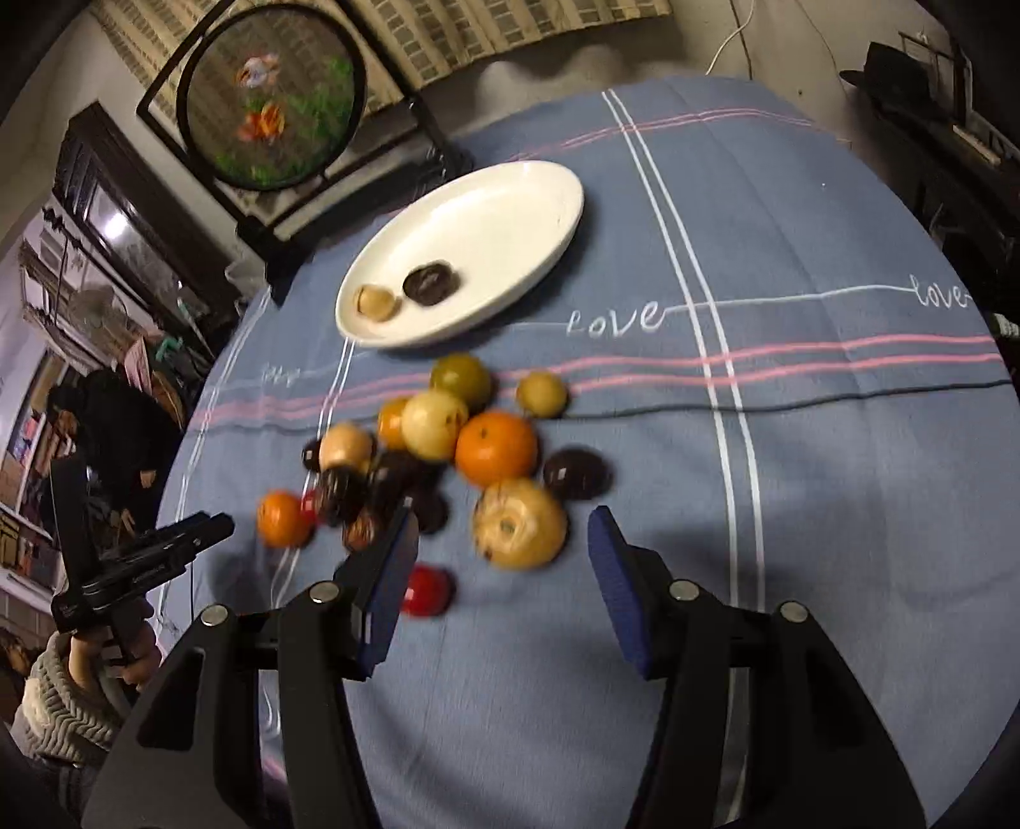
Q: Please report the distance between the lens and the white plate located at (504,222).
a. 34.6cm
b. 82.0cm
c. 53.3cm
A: a.
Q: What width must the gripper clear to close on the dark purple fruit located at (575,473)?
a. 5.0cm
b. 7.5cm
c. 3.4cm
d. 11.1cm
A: c.
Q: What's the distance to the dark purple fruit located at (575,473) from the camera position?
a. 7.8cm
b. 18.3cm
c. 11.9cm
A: b.
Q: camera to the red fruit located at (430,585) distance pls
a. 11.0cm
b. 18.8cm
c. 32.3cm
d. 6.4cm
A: b.
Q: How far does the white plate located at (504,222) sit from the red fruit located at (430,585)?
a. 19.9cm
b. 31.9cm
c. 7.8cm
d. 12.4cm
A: b.
